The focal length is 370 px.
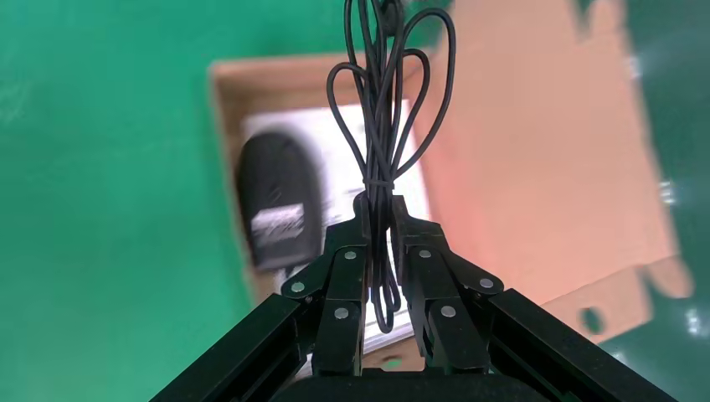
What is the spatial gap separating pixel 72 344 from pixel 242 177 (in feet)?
0.52

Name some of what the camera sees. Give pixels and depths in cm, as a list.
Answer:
- mouse (279, 210): 27.5 cm

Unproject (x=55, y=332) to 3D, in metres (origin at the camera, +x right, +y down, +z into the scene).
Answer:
(-0.200, 0.085, 0.239)

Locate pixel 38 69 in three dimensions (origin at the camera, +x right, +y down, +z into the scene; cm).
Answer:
(-22.4, -9.6, 25.4)

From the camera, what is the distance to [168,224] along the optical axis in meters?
0.28

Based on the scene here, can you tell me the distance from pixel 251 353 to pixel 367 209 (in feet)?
0.25

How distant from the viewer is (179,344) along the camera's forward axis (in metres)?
0.27

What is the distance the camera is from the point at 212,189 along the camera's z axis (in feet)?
0.95

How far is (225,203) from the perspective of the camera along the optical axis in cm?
29.2

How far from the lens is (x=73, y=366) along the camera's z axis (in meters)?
0.24

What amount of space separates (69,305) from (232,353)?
0.787ft

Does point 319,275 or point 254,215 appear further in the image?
point 254,215

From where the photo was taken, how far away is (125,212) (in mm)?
264

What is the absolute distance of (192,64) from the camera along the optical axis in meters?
0.29

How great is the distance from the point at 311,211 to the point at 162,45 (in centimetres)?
17.7

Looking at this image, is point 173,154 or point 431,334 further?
point 173,154

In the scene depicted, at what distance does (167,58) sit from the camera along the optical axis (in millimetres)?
287
